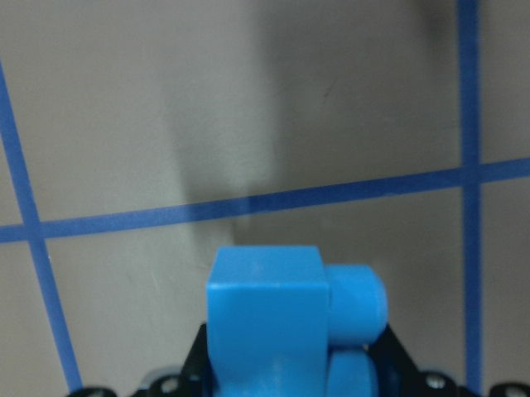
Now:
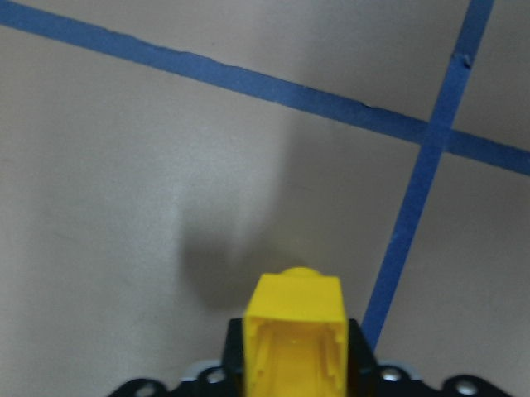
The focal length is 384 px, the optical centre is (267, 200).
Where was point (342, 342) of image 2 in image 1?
moved
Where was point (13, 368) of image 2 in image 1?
[148, 53]
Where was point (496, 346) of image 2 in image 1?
out of view
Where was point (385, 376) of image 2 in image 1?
on the gripper
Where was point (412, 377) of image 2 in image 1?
on the gripper
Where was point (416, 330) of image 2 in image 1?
out of view
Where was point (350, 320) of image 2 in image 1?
on the gripper
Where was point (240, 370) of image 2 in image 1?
on the gripper
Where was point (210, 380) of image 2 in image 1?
on the gripper
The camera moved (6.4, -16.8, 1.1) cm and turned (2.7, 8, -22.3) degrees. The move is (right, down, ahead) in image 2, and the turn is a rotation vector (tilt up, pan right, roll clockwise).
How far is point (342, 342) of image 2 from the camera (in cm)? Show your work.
In image 1: it moved, so can't triangulate
Estimated depth ≈ 12.5 cm
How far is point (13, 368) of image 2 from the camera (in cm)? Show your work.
In image 1: (148, 53)
Lens distortion: small
With the camera's turn undone = (148, 53) rotated by (-2.7, -8, 22.3) degrees = (155, 22)
Shift in y = 22 − 368 = -346 px
Pixels from centre = 22 − 200 = -178 px
Depth = (focal length × move down − pixels from centre × move ahead) / shift = (384 × (-16.8) − (-178) × 1.1) / (-346) = (-6451.2 − (-195.8)) / (-346) = -6255.4 / (-346) = 18.1 cm
